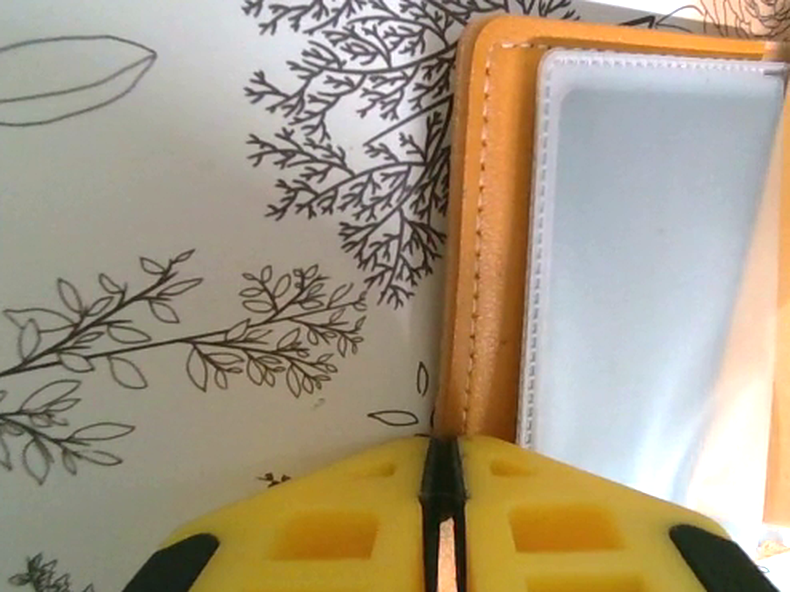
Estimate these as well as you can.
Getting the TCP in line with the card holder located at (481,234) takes 0.005 meters to the right and 0.034 meters up.
